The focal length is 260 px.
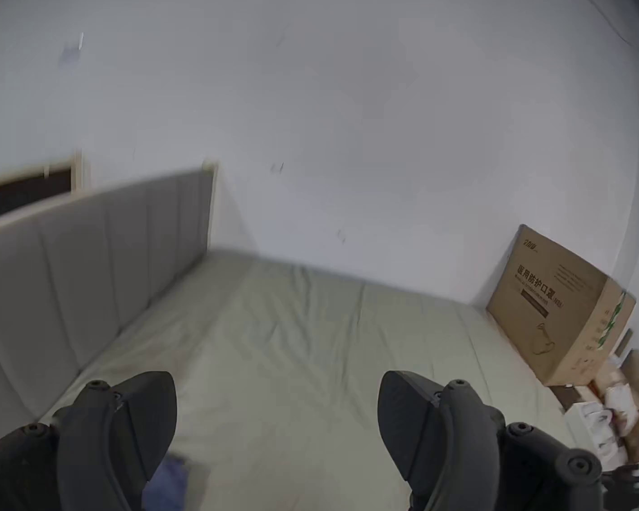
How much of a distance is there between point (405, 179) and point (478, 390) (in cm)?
84.1

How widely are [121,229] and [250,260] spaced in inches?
25.75

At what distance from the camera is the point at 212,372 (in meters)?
0.501

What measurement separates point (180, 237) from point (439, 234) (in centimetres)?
108.4

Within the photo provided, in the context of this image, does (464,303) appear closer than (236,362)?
No

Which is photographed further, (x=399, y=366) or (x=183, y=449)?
(x=399, y=366)

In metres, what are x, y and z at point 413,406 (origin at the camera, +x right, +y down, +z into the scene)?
(0.036, 0.053, 0.078)

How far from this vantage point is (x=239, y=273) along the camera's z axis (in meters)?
0.958

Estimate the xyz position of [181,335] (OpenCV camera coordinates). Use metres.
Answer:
(-0.351, 0.208, 0.576)

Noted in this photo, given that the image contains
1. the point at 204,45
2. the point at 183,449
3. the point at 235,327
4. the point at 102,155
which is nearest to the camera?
the point at 183,449

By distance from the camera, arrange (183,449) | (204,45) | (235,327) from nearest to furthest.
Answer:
(183,449), (235,327), (204,45)

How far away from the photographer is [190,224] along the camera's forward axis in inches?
33.16

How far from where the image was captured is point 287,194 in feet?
3.472

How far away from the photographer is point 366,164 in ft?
3.336

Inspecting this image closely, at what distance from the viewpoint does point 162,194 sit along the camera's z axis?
0.606 m

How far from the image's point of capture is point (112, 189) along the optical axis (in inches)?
16.04

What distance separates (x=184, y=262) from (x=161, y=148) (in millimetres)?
583

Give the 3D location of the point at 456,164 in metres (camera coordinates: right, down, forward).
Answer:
(0.619, -0.398, 1.008)

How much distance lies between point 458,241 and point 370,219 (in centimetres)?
46.1

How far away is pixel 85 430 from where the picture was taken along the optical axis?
0.120ft

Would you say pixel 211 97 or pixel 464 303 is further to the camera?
pixel 464 303

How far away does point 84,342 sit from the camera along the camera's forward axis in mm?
360

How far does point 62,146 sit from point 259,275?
144.6 centimetres
